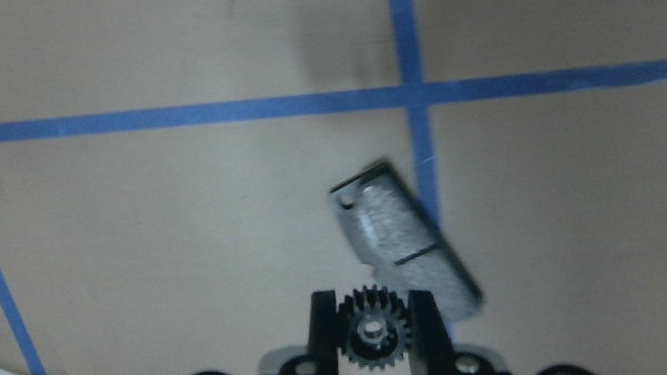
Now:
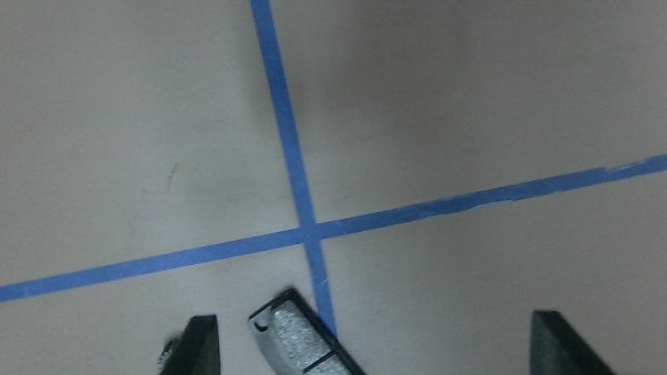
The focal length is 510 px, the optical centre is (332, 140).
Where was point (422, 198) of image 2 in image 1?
[582, 59]
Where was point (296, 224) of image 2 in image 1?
[397, 81]
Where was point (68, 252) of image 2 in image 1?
[107, 85]
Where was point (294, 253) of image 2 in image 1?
[392, 118]
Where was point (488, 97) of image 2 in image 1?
out of view
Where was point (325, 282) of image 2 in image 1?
[426, 160]
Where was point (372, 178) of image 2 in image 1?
[516, 23]
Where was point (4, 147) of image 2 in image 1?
out of view
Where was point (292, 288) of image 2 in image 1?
[387, 162]
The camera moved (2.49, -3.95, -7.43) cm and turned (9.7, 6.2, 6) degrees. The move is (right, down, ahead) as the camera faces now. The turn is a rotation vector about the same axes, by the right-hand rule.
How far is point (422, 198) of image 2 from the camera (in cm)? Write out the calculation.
In image 1: (582, 59)
Lens distortion: small
Corrected for the turn = (582, 59) rotated by (-9.7, -6.2, -6) degrees = (509, 126)
Parallax in x = 509 - 422 = 87 px
Pixels from centre = 509 - 332 = 177 px
Depth = (focal length · move right - pixels from centre · move ahead) / parallax = (510 · 2.49 - 177 · (-7.43)) / 87 = (1269.9 - (-1315.11)) / 87 = 2585.01 / 87 = 29.7 cm
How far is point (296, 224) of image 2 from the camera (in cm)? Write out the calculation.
In image 1: (397, 81)
Lens distortion: small
Corrected for the turn = (397, 81) rotated by (-9.7, -6.2, -6) degrees = (339, 164)
Parallax in y = 164 - 224 = -60 px
Pixels from centre = 164 - 140 = 24 px
Depth = (focal length · move down - pixels from centre · move ahead) / parallax = (510 · (-3.95) - 24 · (-7.43)) / (-60) = (-2014.5 - (-178.32)) / (-60) = -1836.18 / (-60) = 30.6 cm
